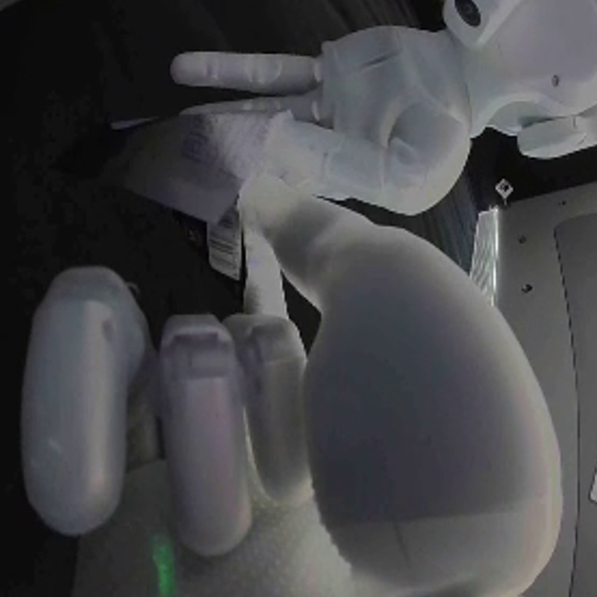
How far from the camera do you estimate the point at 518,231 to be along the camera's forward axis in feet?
7.314

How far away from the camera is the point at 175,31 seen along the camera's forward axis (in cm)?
56.2

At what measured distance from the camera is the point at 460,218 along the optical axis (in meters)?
2.148

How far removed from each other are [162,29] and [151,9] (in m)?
0.052

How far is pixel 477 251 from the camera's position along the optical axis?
234.9 cm

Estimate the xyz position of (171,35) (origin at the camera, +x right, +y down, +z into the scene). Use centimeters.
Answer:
(-31.8, -50.5, 55.5)

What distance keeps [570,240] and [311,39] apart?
2371 mm

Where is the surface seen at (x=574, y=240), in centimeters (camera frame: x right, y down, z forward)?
(224.8, -37.0, 168.2)

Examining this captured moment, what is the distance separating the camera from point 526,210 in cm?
233.2

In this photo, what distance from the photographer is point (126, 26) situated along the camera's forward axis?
0.472 meters

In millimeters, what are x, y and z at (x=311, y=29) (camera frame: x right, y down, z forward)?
(37, -832, 931)

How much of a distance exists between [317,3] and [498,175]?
2549 mm

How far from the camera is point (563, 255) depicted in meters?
1.693

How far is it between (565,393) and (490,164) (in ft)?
7.066

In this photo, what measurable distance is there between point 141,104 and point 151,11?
0.219 metres

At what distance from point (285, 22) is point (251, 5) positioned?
15.2 centimetres

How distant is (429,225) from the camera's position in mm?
1575

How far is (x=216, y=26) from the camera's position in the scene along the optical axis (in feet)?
2.115
